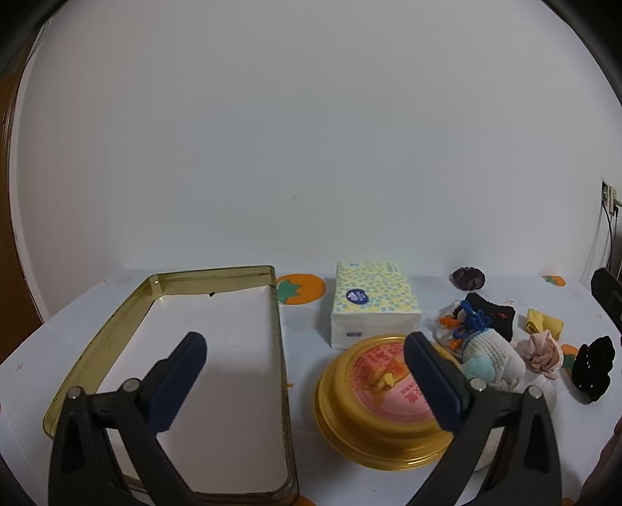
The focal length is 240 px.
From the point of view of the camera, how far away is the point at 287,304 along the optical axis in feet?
1.074

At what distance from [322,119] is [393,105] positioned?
0.382ft

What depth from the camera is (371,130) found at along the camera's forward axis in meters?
0.314

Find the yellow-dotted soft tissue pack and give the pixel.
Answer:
[373, 307]

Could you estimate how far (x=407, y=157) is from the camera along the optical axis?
32.4 cm

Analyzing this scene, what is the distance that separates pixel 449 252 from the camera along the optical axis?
1.245 feet

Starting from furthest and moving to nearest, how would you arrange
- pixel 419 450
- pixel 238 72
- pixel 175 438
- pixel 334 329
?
pixel 238 72 → pixel 334 329 → pixel 175 438 → pixel 419 450

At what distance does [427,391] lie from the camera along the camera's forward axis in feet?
0.246

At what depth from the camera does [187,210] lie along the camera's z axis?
39.5 cm

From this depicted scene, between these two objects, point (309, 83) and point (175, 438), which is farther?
point (309, 83)

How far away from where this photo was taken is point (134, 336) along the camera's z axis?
9.22 inches

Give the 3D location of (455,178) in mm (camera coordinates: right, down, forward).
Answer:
(252, -147, 324)

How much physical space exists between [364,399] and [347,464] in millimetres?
60

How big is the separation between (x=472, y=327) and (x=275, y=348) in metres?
0.209

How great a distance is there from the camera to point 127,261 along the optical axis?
0.456 meters

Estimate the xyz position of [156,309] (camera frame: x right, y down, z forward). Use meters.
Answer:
(-0.213, 0.062, 0.288)

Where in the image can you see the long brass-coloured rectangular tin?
(92, 350)

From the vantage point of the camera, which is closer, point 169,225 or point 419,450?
point 419,450

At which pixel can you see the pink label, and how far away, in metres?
[373,401], 0.123 metres

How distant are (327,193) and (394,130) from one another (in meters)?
0.150
